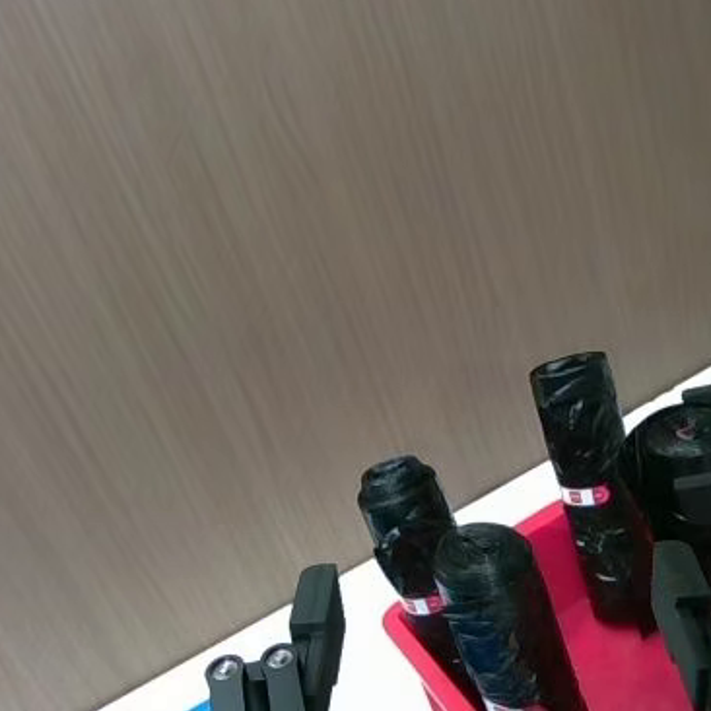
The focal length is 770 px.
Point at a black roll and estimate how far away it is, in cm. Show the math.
Pixel: (498, 610)
Edge pixels: (460, 652), (556, 620)
Apparent span = √((556 - 460)² + (652 - 620)²) = 101 px
True span ≈ 4.1 cm
Depth = focal length · true span / apparent span = 770 · 4.1 / 101 = 31.3 cm
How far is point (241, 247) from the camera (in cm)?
52.4
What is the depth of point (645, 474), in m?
0.338
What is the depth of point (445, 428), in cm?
62.1
